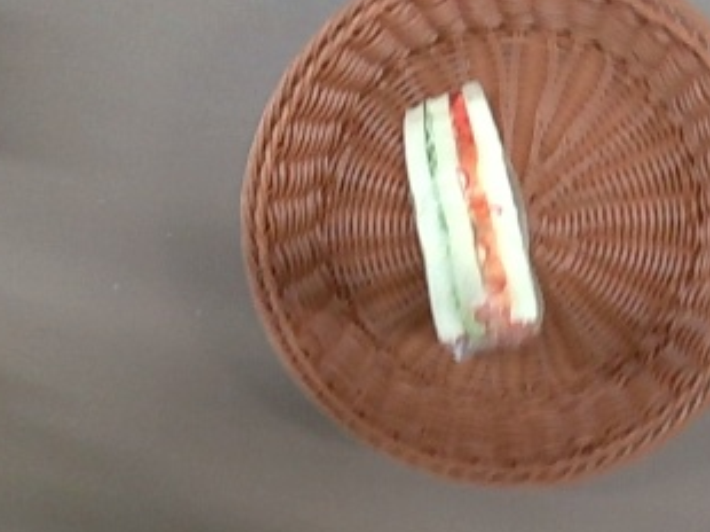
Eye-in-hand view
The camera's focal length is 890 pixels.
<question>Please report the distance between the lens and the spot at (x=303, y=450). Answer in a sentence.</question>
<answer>Along the camera's viewing axis, the spot at (x=303, y=450) is 57.3 cm out.</answer>
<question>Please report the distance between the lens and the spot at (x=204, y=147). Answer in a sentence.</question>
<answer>Along the camera's viewing axis, the spot at (x=204, y=147) is 54.8 cm out.</answer>
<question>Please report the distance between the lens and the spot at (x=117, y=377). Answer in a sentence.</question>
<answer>Along the camera's viewing axis, the spot at (x=117, y=377) is 58.2 cm out.</answer>
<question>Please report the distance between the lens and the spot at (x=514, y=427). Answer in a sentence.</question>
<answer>Along the camera's viewing axis, the spot at (x=514, y=427) is 52.1 cm out.</answer>
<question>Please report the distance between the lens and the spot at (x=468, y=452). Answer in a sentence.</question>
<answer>Along the camera's viewing axis, the spot at (x=468, y=452) is 50.9 cm out.</answer>
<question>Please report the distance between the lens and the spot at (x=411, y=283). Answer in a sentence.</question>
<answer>Along the camera's viewing axis, the spot at (x=411, y=283) is 52.9 cm out.</answer>
